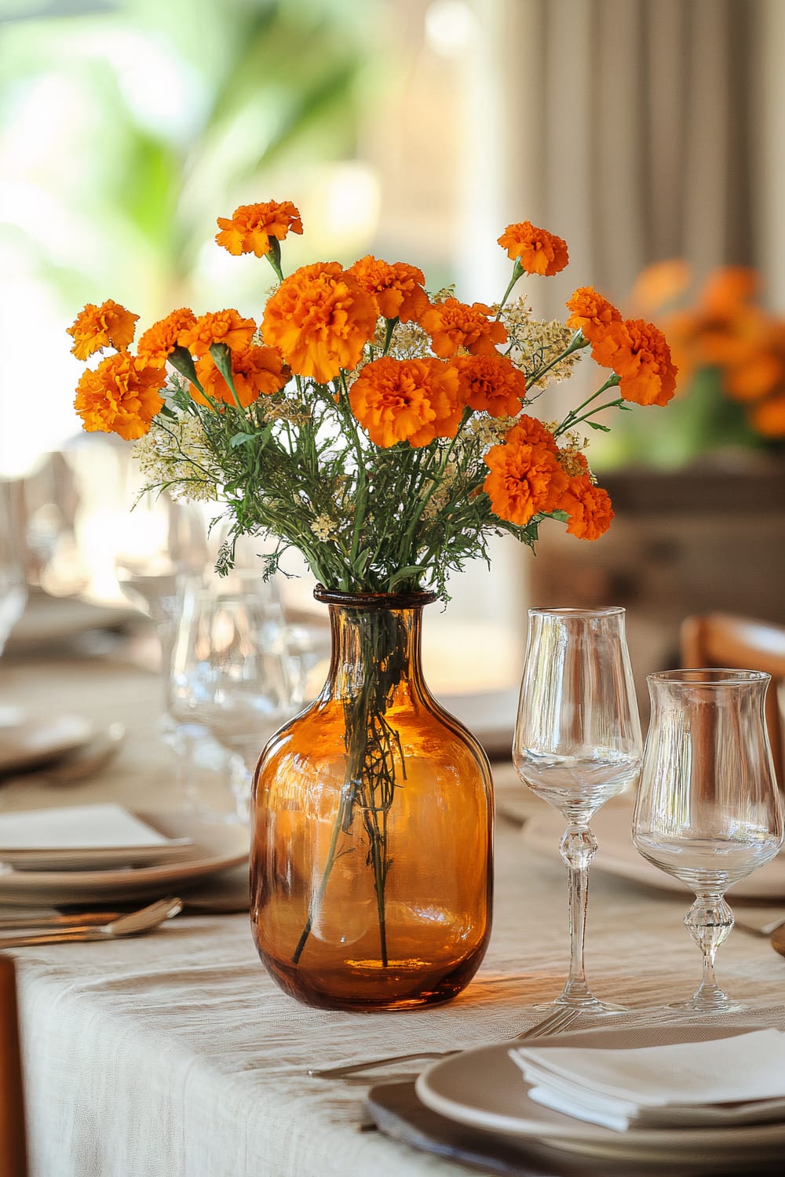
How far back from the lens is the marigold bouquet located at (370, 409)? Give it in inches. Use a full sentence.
From where the picture was taken, the marigold bouquet located at (370, 409) is about 44.2 inches away.
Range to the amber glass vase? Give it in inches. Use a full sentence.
The amber glass vase lies at roughly 46.9 inches from the camera.
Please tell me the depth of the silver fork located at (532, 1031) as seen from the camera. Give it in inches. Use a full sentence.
Looking through the camera, the silver fork located at (532, 1031) is about 45.7 inches away.
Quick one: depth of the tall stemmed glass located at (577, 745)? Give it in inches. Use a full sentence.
The estimated depth of the tall stemmed glass located at (577, 745) from the camera is 47.6 inches.
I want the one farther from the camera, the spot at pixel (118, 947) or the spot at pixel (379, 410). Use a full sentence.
Of the spot at pixel (118, 947) and the spot at pixel (379, 410), the one with the larger depth is the spot at pixel (118, 947).
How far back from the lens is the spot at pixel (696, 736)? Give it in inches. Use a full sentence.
Along the camera's viewing axis, the spot at pixel (696, 736) is 45.1 inches out.
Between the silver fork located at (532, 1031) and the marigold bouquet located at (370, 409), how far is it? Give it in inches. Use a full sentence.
Going straight from the marigold bouquet located at (370, 409) to the silver fork located at (532, 1031) covers 13.1 inches.
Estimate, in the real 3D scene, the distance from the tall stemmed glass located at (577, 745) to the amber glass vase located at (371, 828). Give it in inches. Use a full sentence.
Going straight from the tall stemmed glass located at (577, 745) to the amber glass vase located at (371, 828) covers 4.7 inches.
